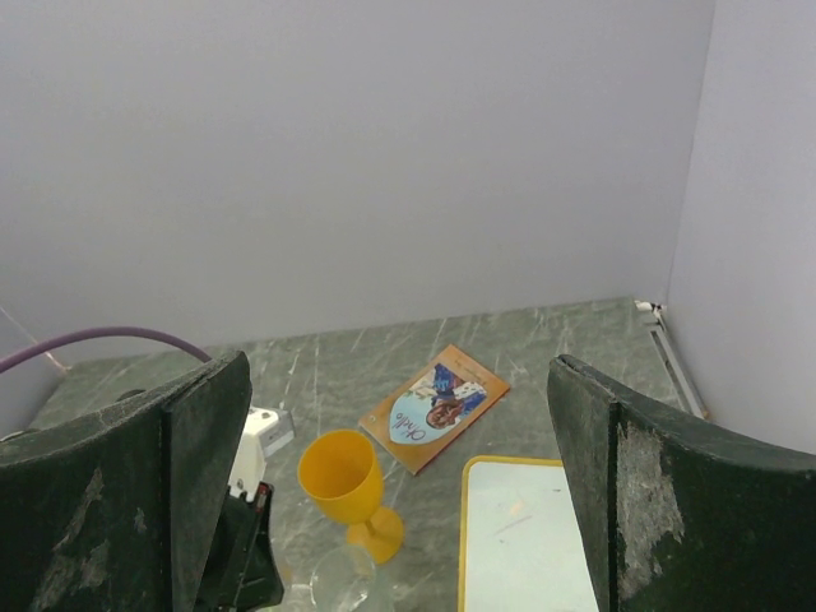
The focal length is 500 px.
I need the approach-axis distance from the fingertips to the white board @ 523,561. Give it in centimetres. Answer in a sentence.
Depth-wise, along the approach, the white board @ 523,561 lies in front of the fingers by 3.2 cm.
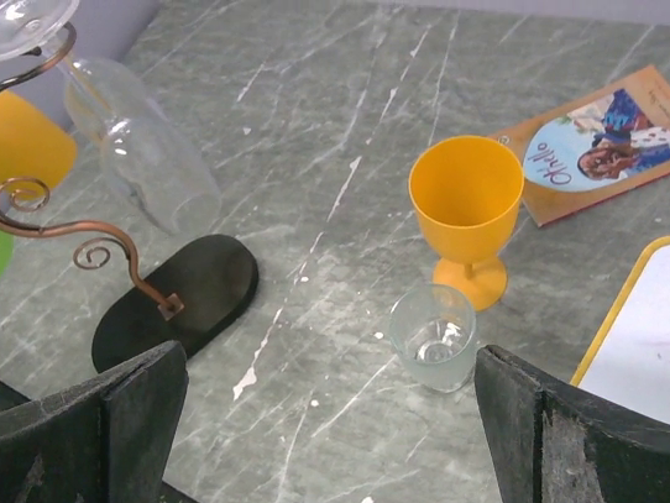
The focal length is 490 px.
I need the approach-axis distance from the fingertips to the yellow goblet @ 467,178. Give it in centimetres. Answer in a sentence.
Depth-wise, along the approach, the yellow goblet @ 467,178 lies in front of the fingers by 24.5 cm.
